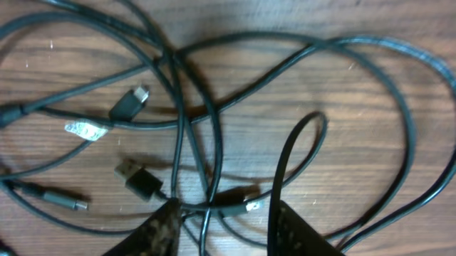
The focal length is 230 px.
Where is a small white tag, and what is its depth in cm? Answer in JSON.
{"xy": [90, 131], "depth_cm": 13.9}
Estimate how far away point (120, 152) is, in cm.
15.1
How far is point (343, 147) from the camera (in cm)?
15.4
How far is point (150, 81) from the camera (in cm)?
13.5
